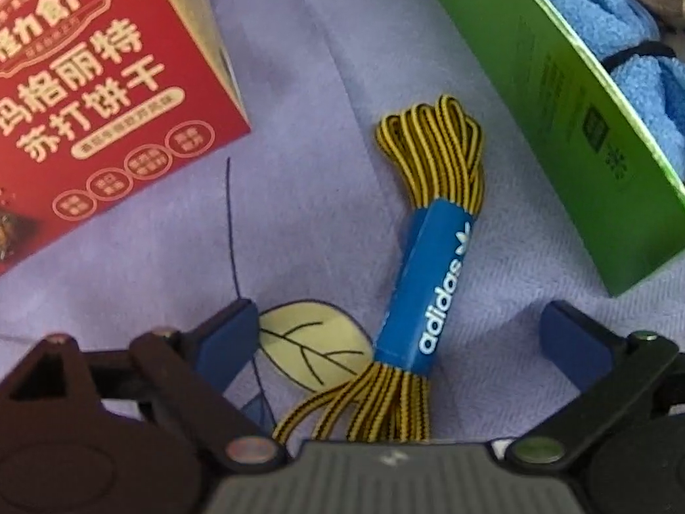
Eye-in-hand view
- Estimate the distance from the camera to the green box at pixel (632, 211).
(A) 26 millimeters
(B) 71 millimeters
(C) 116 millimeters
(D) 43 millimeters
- (C)
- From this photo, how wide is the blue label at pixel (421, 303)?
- 17 millimeters
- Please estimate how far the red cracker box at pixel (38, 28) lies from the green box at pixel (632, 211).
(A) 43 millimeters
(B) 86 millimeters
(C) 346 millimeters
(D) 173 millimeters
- (D)
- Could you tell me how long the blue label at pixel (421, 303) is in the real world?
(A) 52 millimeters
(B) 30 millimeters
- (A)
